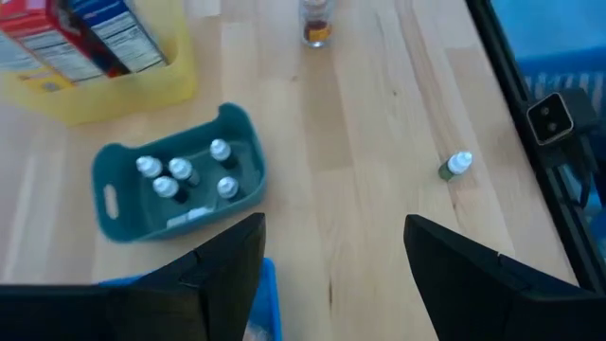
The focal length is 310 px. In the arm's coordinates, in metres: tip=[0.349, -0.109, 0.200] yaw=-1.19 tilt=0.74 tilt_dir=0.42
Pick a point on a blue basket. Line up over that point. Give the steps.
Blue basket: pixel (263, 317)
Going straight down, the gripper lands at: (324, 273)
Error right in the picture ≈ -0.058 m
Error up in the picture ≈ -0.039 m
Picture right, in the arm's axes = (cos(yaw), sin(yaw)) = (cos(-1.19), sin(-1.19)) = (0.372, -0.928)
Picture up, in the arm's axes = (-sin(yaw), cos(yaw)) = (0.928, 0.372)
Move = error right × picture right + error up × picture up = -0.058 × (0.372, -0.928) + (-0.039) × (0.928, 0.372) = (-0.058, 0.039) m
New position = tip + move = (0.349, -0.109) + (-0.058, 0.039) = (0.291, -0.070) m
Length of the move = √((-0.058)² + 0.039²) = 0.070 m
Already lined up (within 0.02 m)? 0.070 ≥ 0.02, so no
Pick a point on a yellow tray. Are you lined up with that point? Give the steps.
Yellow tray: pixel (106, 98)
Going straight down, the gripper lands at: (324, 273)
Error right in the picture ≈ -0.236 m
Error up in the picture ≈ 0.181 m
Picture right, in the arm's axes = (cos(yaw), sin(yaw)) = (cos(-1.19), sin(-1.19)) = (0.372, -0.928)
Picture up, in the arm's axes = (-sin(yaw), cos(yaw)) = (0.928, 0.372)
Move = error right × picture right + error up × picture up = -0.236 × (0.372, -0.928) + 0.181 × (0.928, 0.372) = (0.080, 0.286) m
New position = tip + move = (0.349, -0.109) + (0.080, 0.286) = (0.429, 0.177) m
Length of the move = √(0.080² + 0.286²) = 0.297 m
Lined up (within 0.02 m)? 0.297 ≥ 0.02, so no
